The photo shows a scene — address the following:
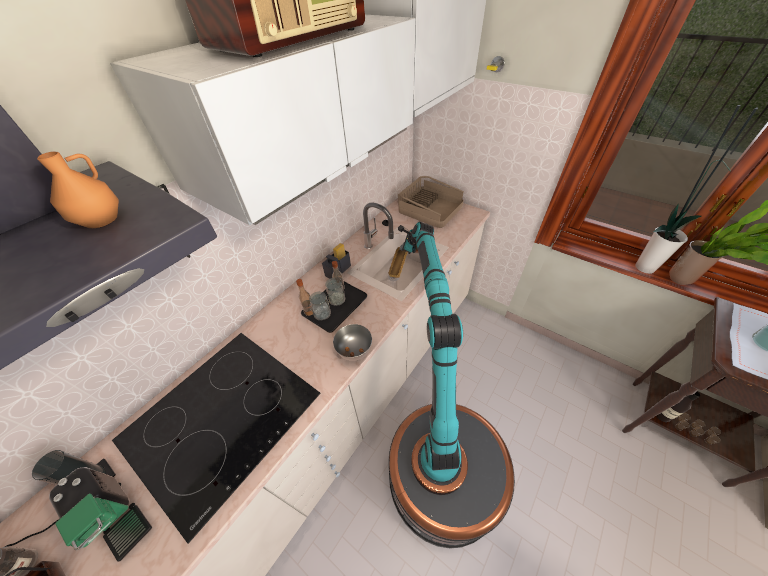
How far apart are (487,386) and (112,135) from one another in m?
2.287

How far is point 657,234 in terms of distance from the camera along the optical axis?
5.350 feet

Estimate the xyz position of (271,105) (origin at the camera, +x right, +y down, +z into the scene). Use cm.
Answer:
(-28.1, -45.5, 79.4)

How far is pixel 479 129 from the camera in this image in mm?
1816

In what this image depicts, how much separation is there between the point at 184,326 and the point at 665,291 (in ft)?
7.943

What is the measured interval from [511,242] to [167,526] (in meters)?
2.200

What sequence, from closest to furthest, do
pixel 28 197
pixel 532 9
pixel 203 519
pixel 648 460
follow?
pixel 28 197 → pixel 203 519 → pixel 532 9 → pixel 648 460

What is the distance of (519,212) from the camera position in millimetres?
1984

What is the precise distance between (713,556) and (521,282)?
168.7 cm

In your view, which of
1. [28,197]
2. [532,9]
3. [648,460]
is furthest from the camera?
[648,460]

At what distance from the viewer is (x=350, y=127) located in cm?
104.9

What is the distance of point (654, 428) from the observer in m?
2.003

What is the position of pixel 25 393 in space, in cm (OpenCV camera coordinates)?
(-107.0, 31.5, 95.0)

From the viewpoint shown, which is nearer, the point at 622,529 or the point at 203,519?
the point at 203,519

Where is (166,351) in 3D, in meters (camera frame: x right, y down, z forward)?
(-0.871, 0.254, 1.275)

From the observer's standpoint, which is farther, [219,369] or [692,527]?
[692,527]

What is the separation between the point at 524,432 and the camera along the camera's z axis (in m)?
2.016

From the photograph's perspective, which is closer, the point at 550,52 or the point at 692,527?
the point at 550,52

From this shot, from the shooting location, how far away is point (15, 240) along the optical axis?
645 mm

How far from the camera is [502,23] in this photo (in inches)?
57.60

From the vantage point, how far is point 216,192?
2.973 feet

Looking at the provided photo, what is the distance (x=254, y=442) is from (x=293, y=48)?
1.263m

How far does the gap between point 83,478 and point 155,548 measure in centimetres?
30.4
